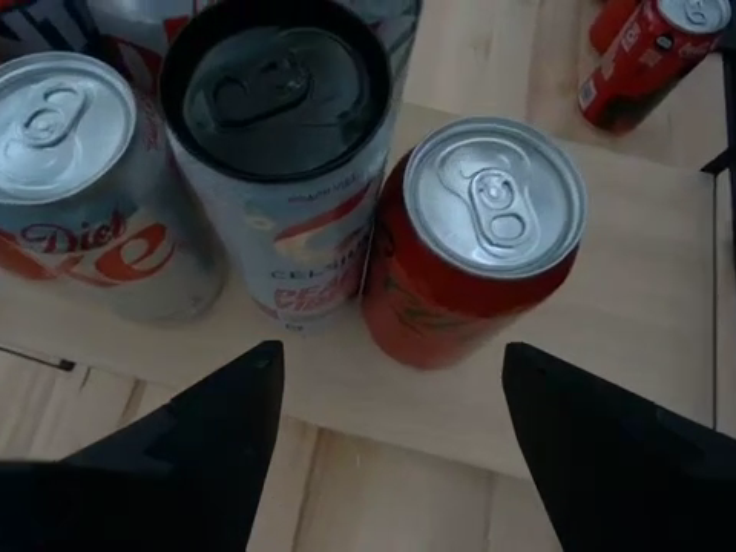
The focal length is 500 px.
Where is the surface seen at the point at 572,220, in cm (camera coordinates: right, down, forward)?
(5.9, -1.6, 14.6)

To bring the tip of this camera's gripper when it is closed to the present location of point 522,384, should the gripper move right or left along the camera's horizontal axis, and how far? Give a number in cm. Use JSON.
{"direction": "right", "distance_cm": 2.3}

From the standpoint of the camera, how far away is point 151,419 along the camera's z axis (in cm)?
6.8

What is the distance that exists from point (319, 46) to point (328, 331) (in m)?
0.16

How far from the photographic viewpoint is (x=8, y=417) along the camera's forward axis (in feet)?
1.17

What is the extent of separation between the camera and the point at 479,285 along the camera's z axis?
14.5 cm

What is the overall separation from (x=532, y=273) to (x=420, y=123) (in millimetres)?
187

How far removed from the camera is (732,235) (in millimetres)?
282

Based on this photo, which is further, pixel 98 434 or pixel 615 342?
pixel 98 434

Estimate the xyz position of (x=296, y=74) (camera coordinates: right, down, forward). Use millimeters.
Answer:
(-17, -47, 116)

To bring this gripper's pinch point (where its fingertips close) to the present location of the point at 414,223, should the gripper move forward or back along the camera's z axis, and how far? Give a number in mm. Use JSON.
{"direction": "forward", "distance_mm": 32}

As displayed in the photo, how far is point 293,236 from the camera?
130 mm

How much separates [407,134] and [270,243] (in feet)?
0.62

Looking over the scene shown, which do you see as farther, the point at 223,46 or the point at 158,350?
the point at 158,350

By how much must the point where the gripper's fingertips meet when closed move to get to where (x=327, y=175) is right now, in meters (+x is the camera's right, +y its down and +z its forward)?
(-0.016, -0.042, 0.000)

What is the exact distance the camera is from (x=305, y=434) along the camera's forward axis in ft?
1.22

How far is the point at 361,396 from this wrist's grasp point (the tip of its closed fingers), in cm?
13.8

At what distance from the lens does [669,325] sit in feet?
0.89

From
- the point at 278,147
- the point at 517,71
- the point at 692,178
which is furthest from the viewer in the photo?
the point at 517,71

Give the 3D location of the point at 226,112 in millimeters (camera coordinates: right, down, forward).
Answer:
(-32, -37, 112)

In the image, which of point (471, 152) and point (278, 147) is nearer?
point (278, 147)

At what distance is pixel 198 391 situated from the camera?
0.08 m

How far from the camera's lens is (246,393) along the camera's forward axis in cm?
7.8

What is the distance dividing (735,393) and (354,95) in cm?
24.8

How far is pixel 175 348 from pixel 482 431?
0.510 feet

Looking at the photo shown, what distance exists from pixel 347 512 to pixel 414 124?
10.68 inches

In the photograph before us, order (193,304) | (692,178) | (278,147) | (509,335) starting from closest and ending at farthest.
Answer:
1. (278,147)
2. (193,304)
3. (509,335)
4. (692,178)
